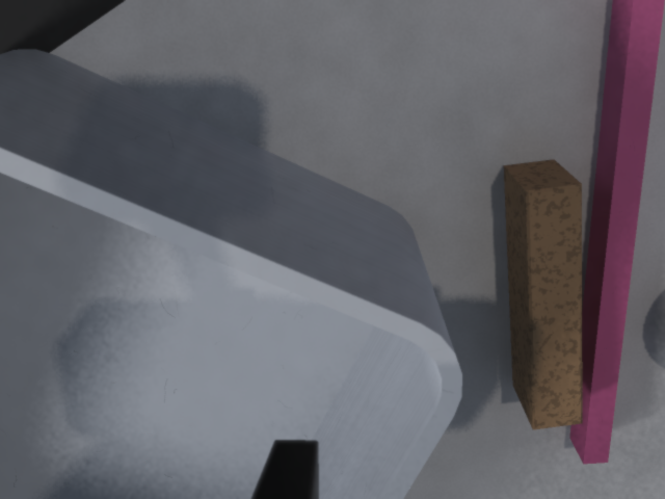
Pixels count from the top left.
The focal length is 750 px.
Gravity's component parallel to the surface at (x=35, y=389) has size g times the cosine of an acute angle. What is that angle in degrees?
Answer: 90
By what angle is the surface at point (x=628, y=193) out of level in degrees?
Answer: 0
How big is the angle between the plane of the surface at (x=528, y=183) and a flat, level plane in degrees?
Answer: 90
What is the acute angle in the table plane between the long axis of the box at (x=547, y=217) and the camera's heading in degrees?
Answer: 5
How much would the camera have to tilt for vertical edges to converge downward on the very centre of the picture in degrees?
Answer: 22
